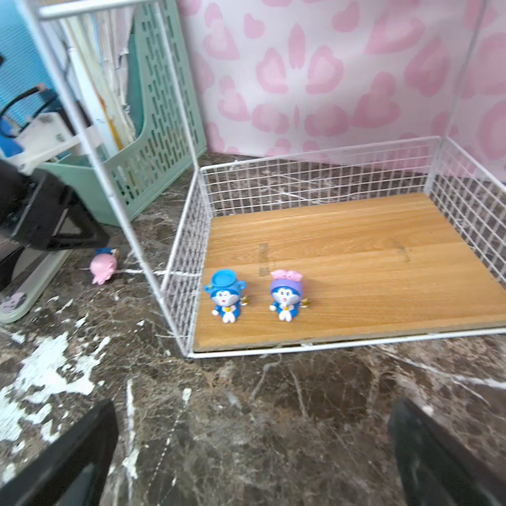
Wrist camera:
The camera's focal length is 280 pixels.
Question: Estimate the straight-line distance from the gripper tips to the bottom board seen at (x=353, y=263). [m] Format: JSON
Answer: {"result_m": 0.240}

Question: How far should the hand move laterally to line up with the stapler seen at (x=25, y=289)? [m] Format: JSON Use signs: + is right.
Answer: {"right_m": -0.271}

Question: Tell me how much farther the gripper must advance to line up with the blue toy seen at (x=224, y=296). [m] Format: JSON
Answer: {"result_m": 0.144}

Question: What's the z-distance of the stapler seen at (x=25, y=289) from the camera? [m] Format: JSON
Answer: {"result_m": 0.336}

Question: Left/right offset of the blue toy seen at (x=224, y=296) with respect to the end effector? [m] Format: JSON Positive means right.
Answer: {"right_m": -0.026}

